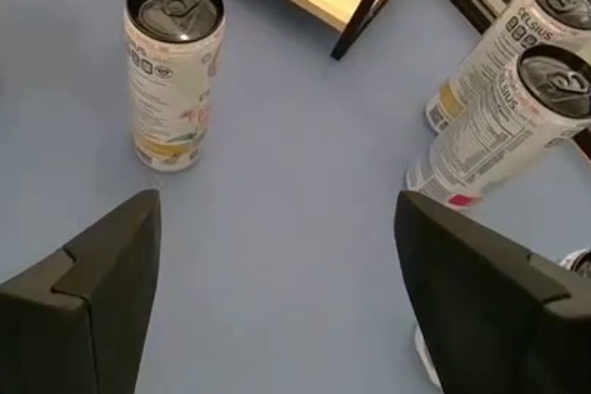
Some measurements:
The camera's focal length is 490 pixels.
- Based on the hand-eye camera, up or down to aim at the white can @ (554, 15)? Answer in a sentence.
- In my own camera frame, to point at the white can @ (554, 15) I have to go up.
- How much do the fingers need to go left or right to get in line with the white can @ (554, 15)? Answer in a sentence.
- Seen from the wrist camera, the white can @ (554, 15) is offset from the fingertips by 20cm right.
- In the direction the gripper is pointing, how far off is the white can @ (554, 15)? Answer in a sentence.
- The gripper's remaining advance to be level with the white can @ (554, 15) is 23cm.
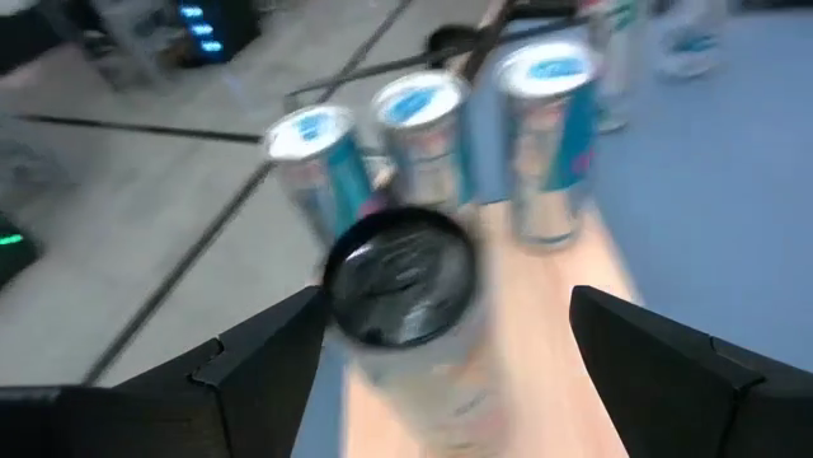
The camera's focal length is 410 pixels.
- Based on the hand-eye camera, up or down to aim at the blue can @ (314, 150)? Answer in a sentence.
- In my own camera frame, to point at the blue can @ (314, 150) I have to go up.
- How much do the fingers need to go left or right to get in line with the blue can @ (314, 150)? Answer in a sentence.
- Seen from the wrist camera, the blue can @ (314, 150) is offset from the fingertips by 6cm left.
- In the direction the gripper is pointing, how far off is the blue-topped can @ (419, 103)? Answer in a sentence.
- The gripper's remaining advance to be level with the blue-topped can @ (419, 103) is 16cm.
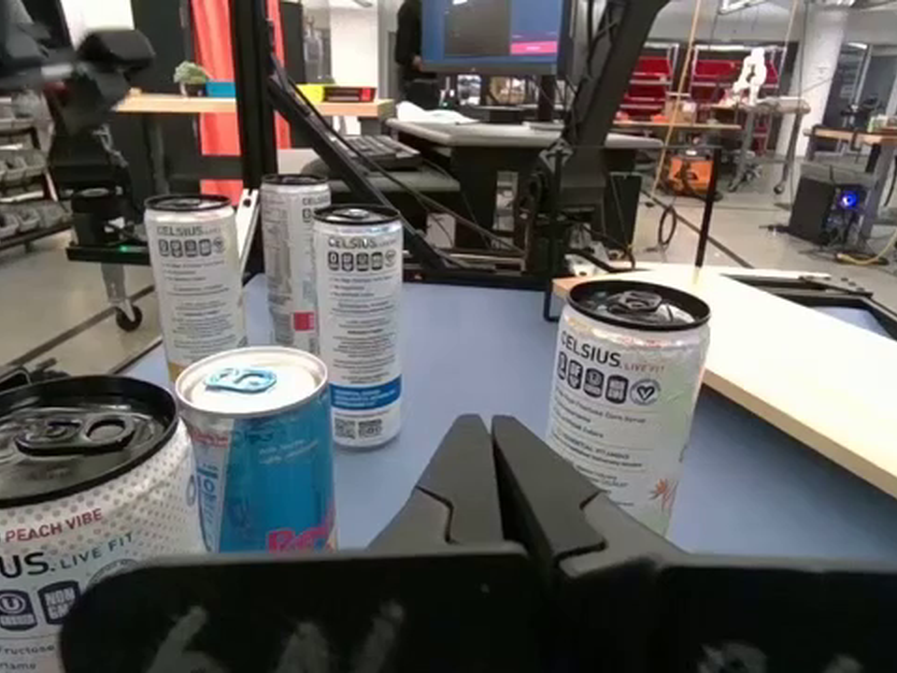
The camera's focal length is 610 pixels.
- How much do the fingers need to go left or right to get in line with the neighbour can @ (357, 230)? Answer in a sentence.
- Seen from the wrist camera, the neighbour can @ (357, 230) is offset from the fingertips by 6cm left.
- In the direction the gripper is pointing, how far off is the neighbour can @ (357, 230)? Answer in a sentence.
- The gripper's remaining advance to be level with the neighbour can @ (357, 230) is 26cm.
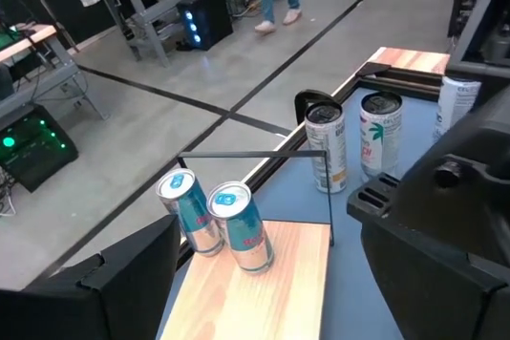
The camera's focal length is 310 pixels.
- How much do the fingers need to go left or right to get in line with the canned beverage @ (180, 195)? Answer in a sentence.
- Seen from the wrist camera, the canned beverage @ (180, 195) is offset from the fingertips by 9cm left.
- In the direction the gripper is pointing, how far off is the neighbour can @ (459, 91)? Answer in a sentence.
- The gripper's remaining advance to be level with the neighbour can @ (459, 91) is 34cm.
